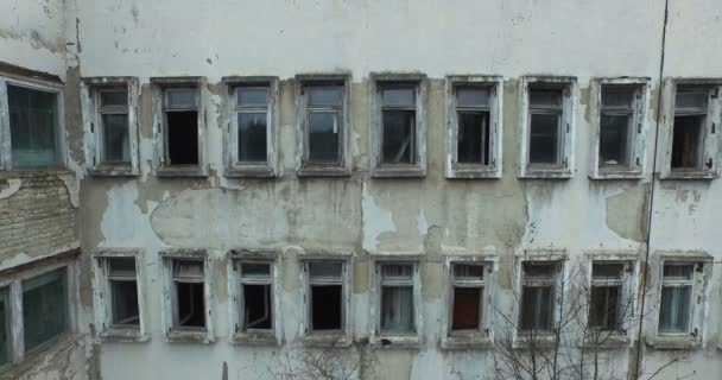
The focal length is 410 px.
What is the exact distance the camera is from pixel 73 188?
19.8 feet

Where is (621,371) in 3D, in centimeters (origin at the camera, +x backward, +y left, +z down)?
(-612, -394, 274)

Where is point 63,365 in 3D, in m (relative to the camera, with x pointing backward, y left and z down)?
(-5.93, 4.35, 2.56)

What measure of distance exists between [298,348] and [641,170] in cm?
565

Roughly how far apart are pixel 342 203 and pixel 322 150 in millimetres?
864

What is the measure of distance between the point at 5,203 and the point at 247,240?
2937 millimetres

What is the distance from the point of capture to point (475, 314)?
6.18 m

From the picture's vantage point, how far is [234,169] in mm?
5902

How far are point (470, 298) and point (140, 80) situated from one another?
19.4ft

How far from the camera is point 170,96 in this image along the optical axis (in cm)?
609

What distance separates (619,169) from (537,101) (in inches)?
60.0

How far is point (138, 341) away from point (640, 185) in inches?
308

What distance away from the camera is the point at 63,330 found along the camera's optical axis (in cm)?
613

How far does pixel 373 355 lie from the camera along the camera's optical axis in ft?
20.1

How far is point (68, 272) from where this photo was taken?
6.10 m

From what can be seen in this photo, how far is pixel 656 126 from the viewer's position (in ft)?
19.2

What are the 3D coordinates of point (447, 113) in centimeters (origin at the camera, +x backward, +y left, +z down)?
(-579, -123, -109)

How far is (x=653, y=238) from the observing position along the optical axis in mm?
5918
